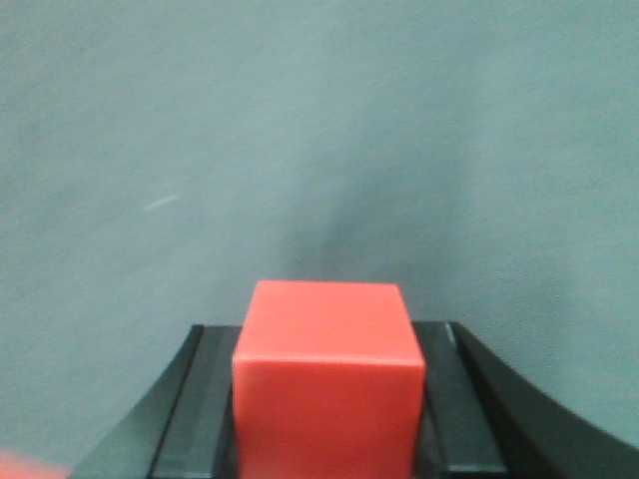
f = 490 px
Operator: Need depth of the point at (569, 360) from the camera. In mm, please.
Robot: roughly 244 mm
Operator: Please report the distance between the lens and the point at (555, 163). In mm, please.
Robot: roughly 277 mm
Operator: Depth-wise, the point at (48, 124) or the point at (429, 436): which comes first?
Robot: the point at (429, 436)
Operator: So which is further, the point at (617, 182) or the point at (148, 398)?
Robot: the point at (617, 182)
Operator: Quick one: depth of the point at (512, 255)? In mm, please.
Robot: roughly 262 mm
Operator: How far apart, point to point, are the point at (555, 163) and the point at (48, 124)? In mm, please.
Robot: roughly 295 mm
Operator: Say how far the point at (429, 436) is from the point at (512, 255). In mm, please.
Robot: roughly 190 mm
